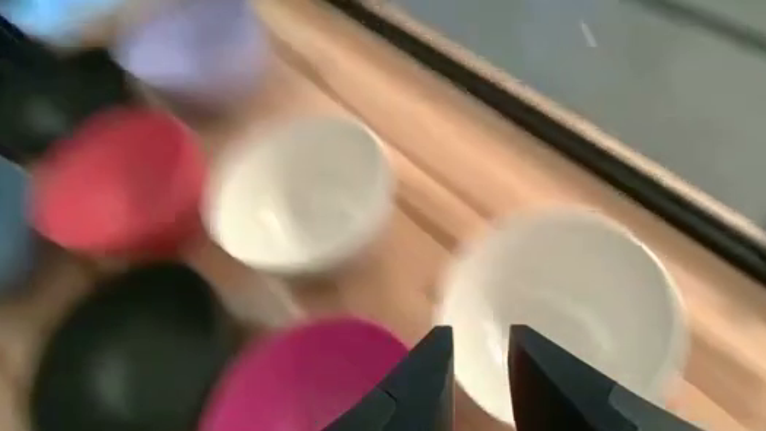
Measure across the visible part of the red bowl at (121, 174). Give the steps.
Real size ≈ 15.3 cm
Edge pixels: (36, 176), (202, 187)
Size in pixels = √((202 - 36)² + (187 - 176)²) = 166 px
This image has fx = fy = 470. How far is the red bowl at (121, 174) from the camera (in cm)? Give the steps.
Depth = focal length · real size / size in pixels = 470 · 15.3 / 166 = 43.3 cm
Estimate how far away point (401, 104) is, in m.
0.489
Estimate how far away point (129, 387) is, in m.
0.374
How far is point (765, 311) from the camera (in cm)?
35.1
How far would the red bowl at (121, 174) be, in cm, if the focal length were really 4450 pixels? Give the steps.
Depth = focal length · real size / size in pixels = 4450 · 15.3 / 166 = 410.2 cm
